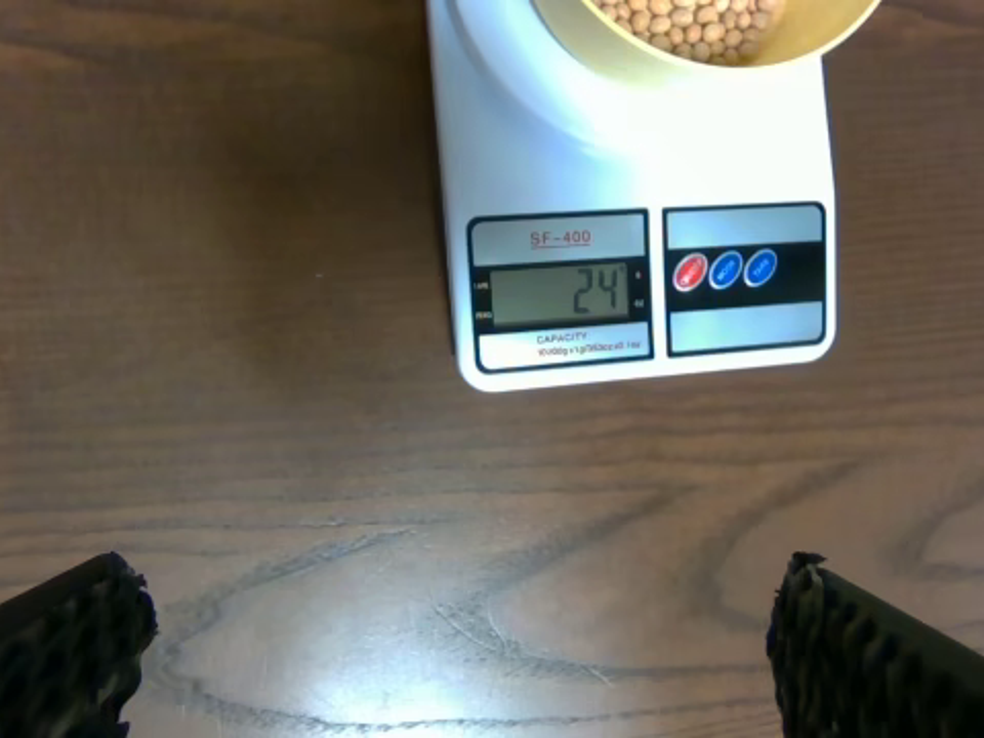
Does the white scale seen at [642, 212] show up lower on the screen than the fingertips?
no
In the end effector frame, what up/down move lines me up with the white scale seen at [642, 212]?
up 0.017 meters
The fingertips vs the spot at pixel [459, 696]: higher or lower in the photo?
higher
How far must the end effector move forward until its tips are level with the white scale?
0.174 meters
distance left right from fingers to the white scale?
right 0.064 meters
